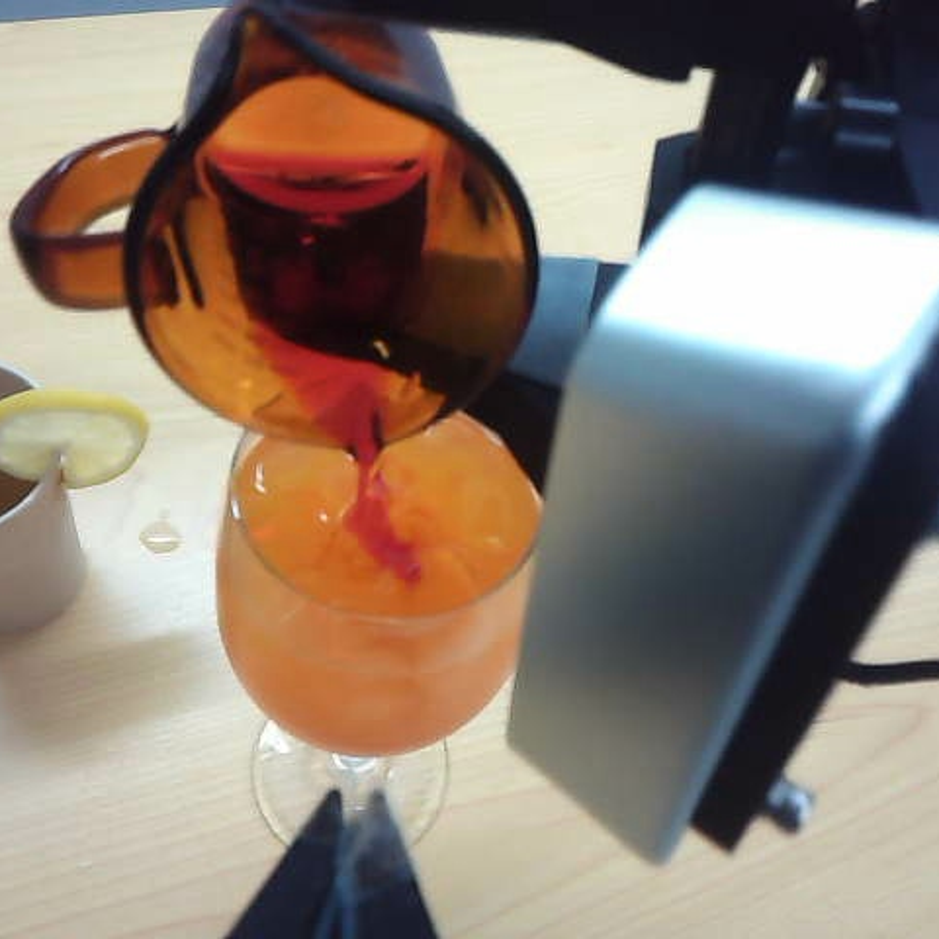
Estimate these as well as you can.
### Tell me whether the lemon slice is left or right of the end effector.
Left, no doubt.

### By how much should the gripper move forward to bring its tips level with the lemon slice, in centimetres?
Still 19.3cm.

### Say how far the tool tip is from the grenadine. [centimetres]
Looks like 9.7cm.

